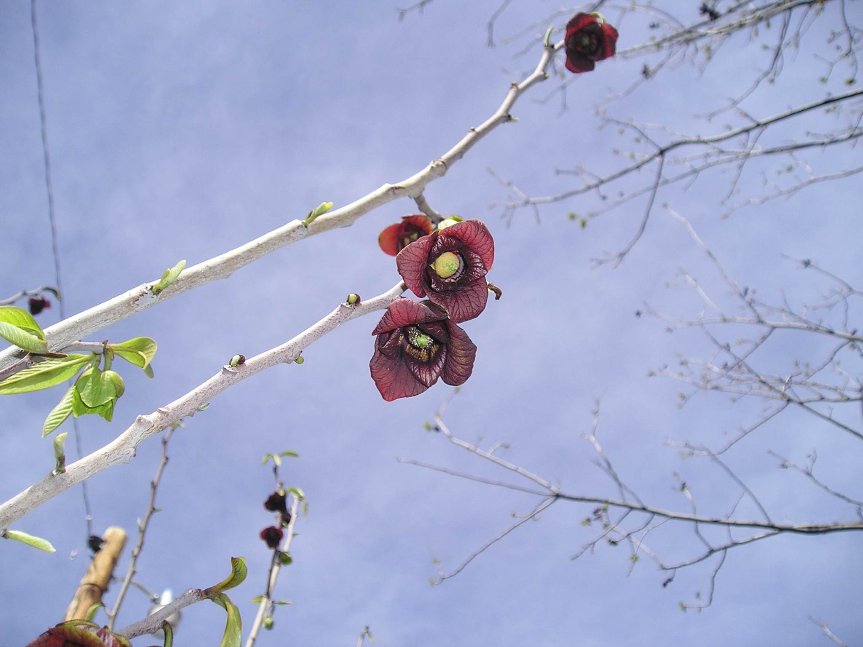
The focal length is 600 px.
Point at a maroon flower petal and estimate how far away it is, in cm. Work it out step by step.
Location: (406, 315)
Edges: (372, 330), (443, 313)
Size in the image = √((443 - 372)² + (330 - 313)²) = 73 px
True size ≈ 2.6 cm
Distance from the camera = focal length × true size / size in the image = 600 × 2.6 / 73 = 21.4 cm
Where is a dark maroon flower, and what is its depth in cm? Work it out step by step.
Location: (419, 350)
Edges: (372, 355), (473, 344)
Size in the image = √((473 - 372)² + (355 - 344)²) = 102 px
True size ≈ 3.8 cm
Distance from the camera = focal length × true size / size in the image = 600 × 3.8 / 102 = 22.4 cm
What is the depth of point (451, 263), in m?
0.223
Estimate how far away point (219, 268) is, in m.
0.200
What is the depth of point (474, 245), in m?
0.228
